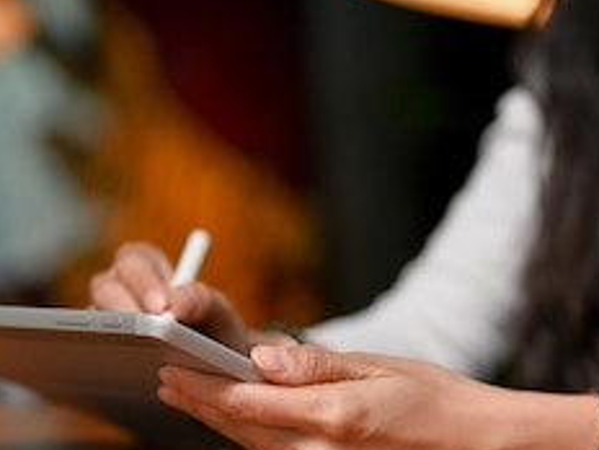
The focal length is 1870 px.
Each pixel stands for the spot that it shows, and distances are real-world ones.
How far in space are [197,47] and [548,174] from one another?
1.89 metres

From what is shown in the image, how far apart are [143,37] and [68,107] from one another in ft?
0.92

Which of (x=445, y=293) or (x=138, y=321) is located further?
(x=445, y=293)

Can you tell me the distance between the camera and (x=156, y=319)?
0.99 metres

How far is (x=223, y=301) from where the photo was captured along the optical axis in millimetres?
1336

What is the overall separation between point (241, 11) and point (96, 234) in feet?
2.31

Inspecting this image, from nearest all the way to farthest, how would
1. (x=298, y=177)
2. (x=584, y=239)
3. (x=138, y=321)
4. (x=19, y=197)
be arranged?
(x=138, y=321), (x=584, y=239), (x=19, y=197), (x=298, y=177)

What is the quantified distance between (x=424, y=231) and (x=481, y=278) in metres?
2.42

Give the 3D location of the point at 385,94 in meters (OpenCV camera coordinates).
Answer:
(0.19, -0.29, 4.15)

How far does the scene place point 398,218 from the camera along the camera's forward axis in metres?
4.15

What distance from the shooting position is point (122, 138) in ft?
10.8

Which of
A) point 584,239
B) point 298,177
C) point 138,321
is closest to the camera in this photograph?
point 138,321

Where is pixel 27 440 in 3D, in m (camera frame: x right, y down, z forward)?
(-0.20, 0.16, 1.41)

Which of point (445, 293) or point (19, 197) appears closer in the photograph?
point (445, 293)

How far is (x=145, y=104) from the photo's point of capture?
337cm

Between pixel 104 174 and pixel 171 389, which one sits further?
pixel 104 174

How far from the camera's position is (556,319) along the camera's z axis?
67.0 inches

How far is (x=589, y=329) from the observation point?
1671 millimetres

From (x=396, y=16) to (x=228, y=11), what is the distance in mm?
621

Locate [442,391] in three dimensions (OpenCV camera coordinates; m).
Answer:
(0.08, 0.10, 1.07)

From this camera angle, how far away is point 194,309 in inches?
51.5

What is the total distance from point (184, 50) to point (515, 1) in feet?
3.00

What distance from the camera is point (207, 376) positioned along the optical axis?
1066mm
